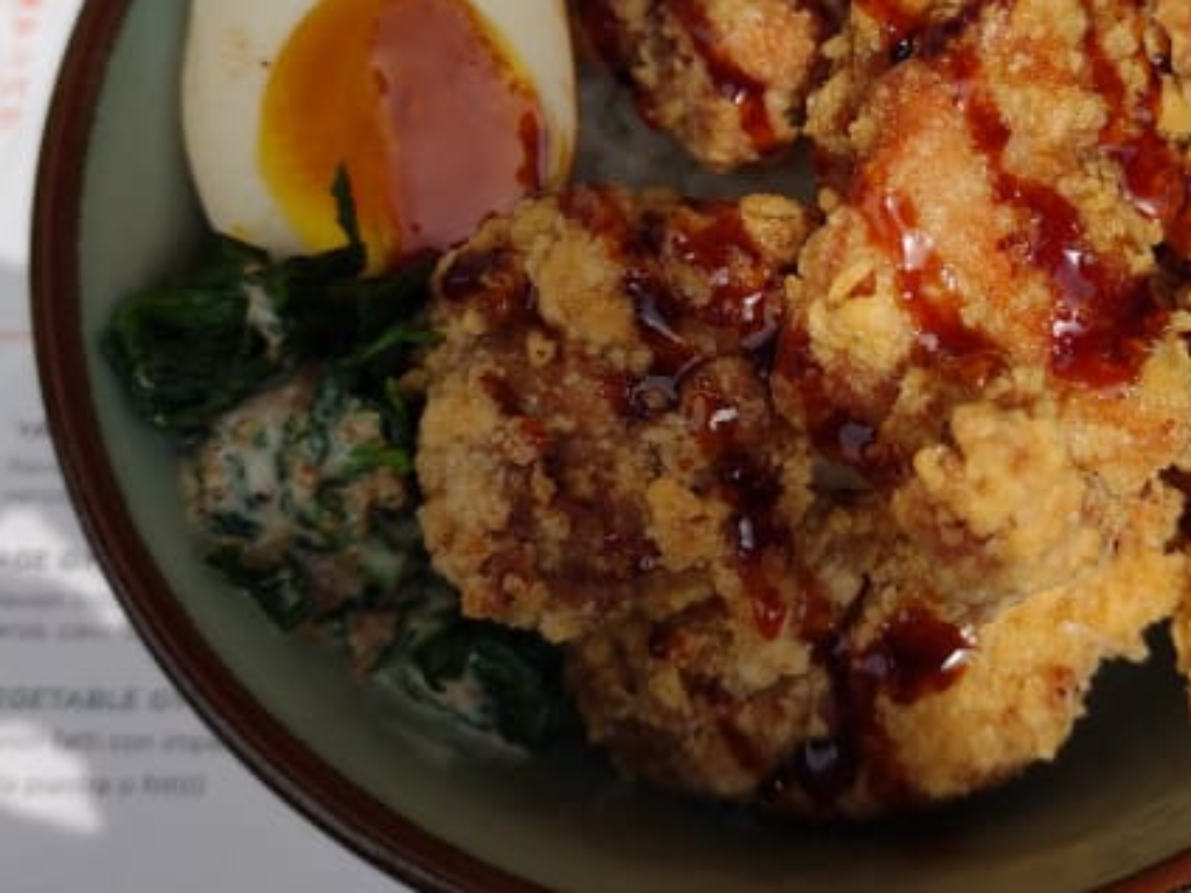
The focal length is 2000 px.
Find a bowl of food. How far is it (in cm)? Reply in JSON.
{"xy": [762, 301], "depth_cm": 22.6}
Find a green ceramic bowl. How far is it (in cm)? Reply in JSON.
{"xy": [571, 807], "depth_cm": 22.5}
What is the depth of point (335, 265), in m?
0.243
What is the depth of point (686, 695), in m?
0.225
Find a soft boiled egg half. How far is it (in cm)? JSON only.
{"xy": [377, 37], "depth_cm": 25.4}
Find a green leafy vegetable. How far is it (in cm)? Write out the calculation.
Position in the image: (324, 467)
Opposite edges: (200, 259), (509, 742)
Size in the image = √((509 - 200)² + (742 - 259)²) = 573 px
Physical size ≈ 6.6 cm
Depth = focal length × physical size / size in the image = 2000 × 6.6 / 573 = 23.0 cm
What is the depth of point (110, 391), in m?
0.222
